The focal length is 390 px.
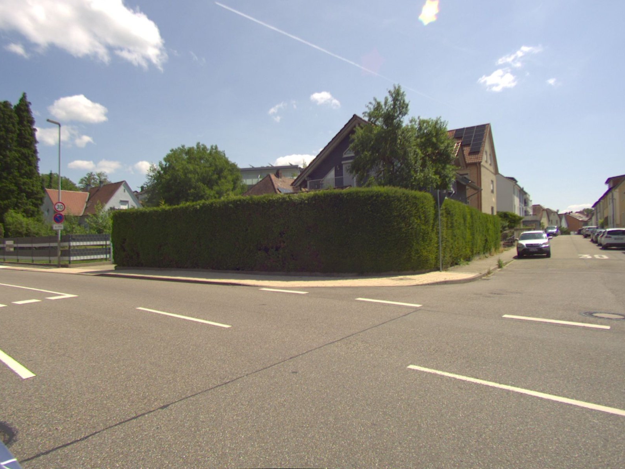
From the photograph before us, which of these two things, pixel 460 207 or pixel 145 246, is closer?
pixel 145 246

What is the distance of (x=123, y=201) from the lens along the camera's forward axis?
50.4 meters

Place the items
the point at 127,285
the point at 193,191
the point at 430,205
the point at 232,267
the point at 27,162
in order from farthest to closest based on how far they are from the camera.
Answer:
1. the point at 193,191
2. the point at 27,162
3. the point at 430,205
4. the point at 232,267
5. the point at 127,285

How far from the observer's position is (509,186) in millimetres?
64989

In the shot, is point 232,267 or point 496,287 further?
point 232,267

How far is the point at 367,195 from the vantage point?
13.3 m

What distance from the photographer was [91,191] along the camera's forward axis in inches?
2146

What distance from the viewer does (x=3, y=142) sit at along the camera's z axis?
3196cm

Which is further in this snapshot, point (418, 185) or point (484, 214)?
point (484, 214)

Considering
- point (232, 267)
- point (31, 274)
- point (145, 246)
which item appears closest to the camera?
point (232, 267)

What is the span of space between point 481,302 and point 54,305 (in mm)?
9345

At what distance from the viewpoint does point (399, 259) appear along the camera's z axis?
45.3 ft

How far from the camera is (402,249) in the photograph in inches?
547

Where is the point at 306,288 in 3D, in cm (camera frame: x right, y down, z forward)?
(-16, 147, 1094)

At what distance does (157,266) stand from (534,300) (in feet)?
44.8

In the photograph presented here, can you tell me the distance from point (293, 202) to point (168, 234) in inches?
237

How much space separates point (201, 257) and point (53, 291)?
5076 mm

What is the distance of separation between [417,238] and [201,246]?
26.4ft

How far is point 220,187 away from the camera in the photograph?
193 feet

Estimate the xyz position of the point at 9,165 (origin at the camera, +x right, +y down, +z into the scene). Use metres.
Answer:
(-26.26, -5.85, 32.15)

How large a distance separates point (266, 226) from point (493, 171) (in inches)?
1771

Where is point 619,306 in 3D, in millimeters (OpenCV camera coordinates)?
(6047, 1373, 8143)

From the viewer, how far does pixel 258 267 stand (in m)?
13.5
